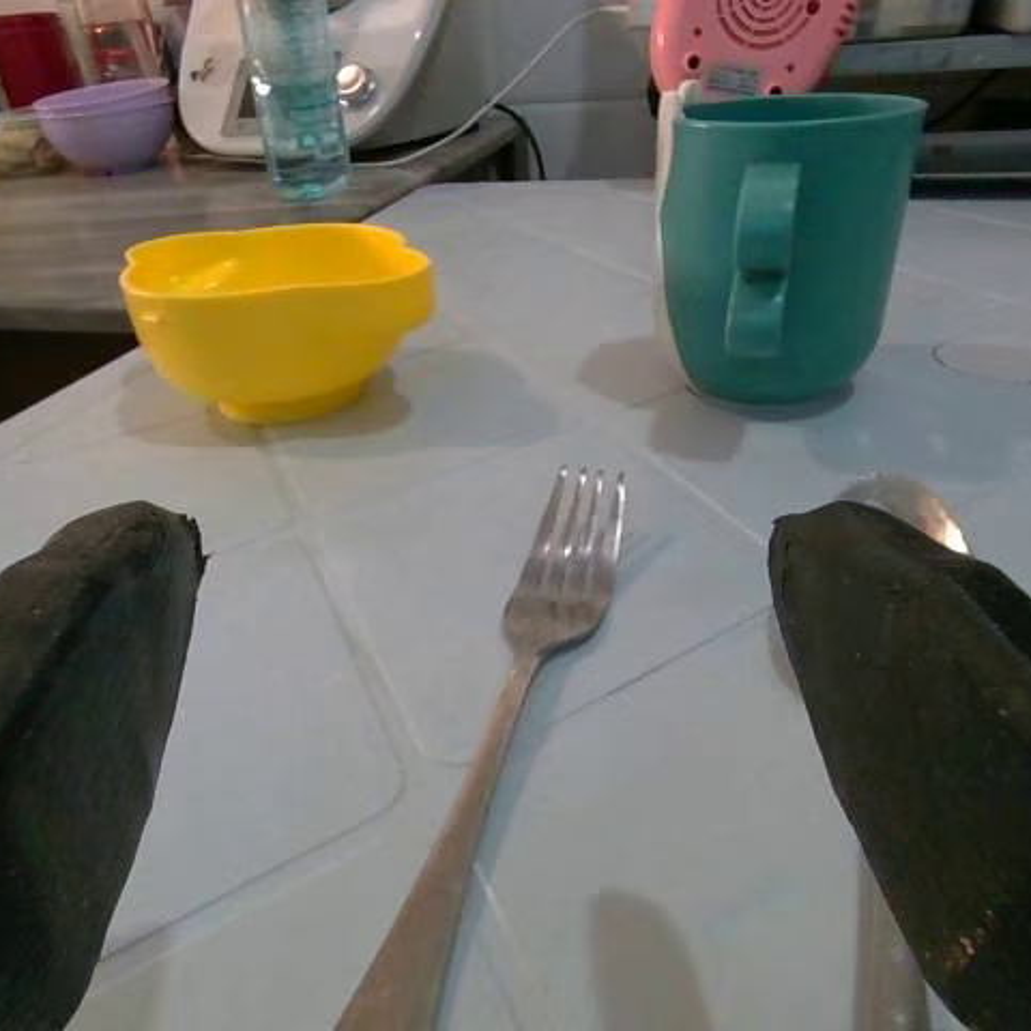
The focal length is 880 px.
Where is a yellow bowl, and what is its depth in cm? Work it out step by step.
Position in the image: (273, 323)
Endpoints: (138, 336), (429, 311)
Span in the image = √((429 − 138)² + (336 − 311)²) = 292 px
Physical span ≈ 10.3 cm
Depth = focal length × physical span / span in the image = 880 × 10.3 / 292 = 31.0 cm
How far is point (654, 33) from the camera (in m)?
0.59
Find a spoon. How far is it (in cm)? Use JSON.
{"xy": [888, 976], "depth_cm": 13.1}
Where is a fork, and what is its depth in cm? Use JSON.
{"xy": [559, 602], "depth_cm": 21.2}
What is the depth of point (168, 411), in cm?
35.2
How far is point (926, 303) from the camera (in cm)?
38.6
